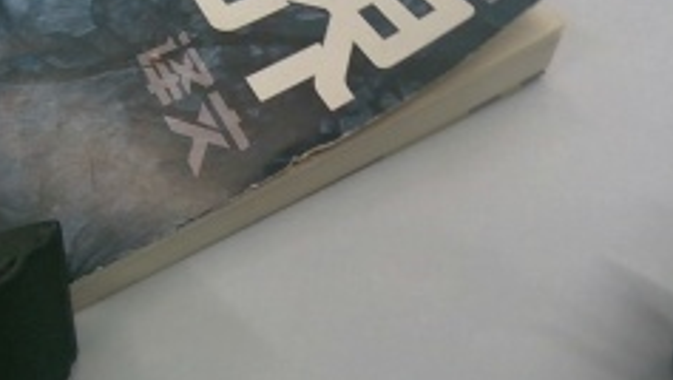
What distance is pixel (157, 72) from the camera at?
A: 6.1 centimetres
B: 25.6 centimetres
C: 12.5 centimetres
C
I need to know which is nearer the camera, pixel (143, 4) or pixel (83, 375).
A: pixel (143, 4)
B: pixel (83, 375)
B
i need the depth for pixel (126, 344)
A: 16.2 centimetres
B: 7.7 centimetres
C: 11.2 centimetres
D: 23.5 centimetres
C
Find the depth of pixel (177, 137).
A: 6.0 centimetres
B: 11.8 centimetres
B
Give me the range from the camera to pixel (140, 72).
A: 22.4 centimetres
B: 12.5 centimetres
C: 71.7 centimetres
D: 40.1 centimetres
B
